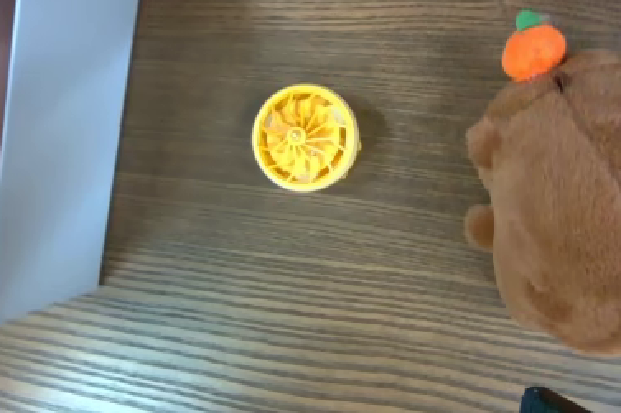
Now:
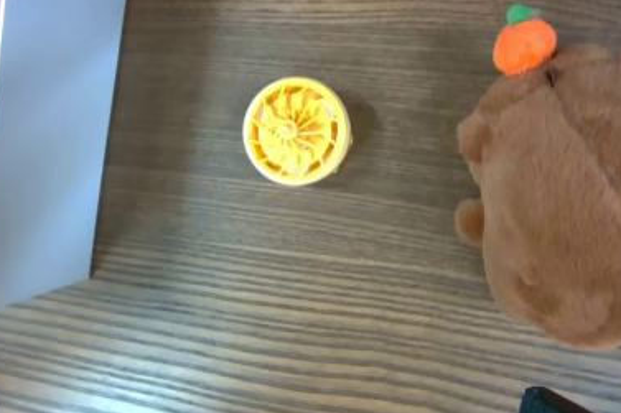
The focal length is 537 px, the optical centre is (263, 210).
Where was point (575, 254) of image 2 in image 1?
[587, 260]
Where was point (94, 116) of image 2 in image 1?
[104, 123]
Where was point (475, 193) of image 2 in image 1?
[484, 199]
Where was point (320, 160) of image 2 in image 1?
[329, 166]
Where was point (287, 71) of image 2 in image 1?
[295, 77]
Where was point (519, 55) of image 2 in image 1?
[528, 60]
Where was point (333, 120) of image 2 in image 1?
[342, 127]
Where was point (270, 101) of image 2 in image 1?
[279, 107]
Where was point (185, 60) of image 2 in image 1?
[194, 67]
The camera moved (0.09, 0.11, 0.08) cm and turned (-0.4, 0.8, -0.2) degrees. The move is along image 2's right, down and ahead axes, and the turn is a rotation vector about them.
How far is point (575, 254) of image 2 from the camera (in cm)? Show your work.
Match in image 1: (587, 260)
Lens distortion: small
Corrected for the turn = (587, 260) rotated by (0.4, -0.8, 0.2) degrees = (576, 257)
Disparity in y = 257 - 254 = 3 px, too small to triangulate
Depth by eye: about 16.8 cm
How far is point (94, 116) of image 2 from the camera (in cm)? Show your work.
Match in image 1: (104, 123)
Lens distortion: small
Corrected for the turn = (104, 123) rotated by (0.4, -0.8, 0.2) degrees = (96, 118)
Disparity in x = 96 - 94 = 2 px, too small to triangulate
Depth by eye: about 29.2 cm
